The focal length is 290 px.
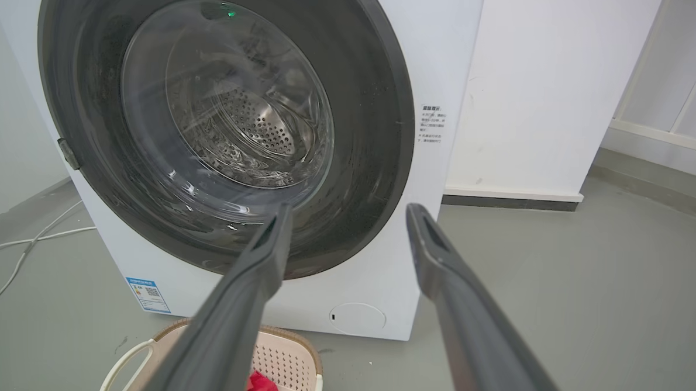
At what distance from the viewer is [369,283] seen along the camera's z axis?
0.53m

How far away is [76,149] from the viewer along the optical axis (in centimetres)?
39.6

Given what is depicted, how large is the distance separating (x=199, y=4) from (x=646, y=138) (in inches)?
60.75

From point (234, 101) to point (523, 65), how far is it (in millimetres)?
820

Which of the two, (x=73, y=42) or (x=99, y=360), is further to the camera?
(x=99, y=360)

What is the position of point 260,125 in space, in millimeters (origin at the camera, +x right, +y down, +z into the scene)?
(-132, -106, 432)

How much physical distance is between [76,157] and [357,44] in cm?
43.1

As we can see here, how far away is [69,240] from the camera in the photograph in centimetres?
93.2

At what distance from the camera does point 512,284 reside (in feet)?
2.53

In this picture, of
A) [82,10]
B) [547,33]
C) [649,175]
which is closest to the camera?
[82,10]

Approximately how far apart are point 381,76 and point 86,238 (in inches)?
45.69

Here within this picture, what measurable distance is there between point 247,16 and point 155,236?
372 millimetres

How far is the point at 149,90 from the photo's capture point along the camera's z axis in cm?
39.3

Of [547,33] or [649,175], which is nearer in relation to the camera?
[547,33]

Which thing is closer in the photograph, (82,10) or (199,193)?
(82,10)

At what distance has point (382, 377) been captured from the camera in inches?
22.57

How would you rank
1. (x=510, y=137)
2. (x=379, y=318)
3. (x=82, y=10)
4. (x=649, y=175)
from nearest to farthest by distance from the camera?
1. (x=82, y=10)
2. (x=379, y=318)
3. (x=510, y=137)
4. (x=649, y=175)

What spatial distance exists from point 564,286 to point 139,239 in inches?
39.78

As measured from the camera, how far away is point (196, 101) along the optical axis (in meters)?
0.42

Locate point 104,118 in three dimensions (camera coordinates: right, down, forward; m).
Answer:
(-0.336, -0.106, 0.385)

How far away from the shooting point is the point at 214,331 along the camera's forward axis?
0.07m

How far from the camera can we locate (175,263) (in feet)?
1.80

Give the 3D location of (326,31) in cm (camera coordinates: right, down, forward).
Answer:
(-2.2, -16.4, 28.7)
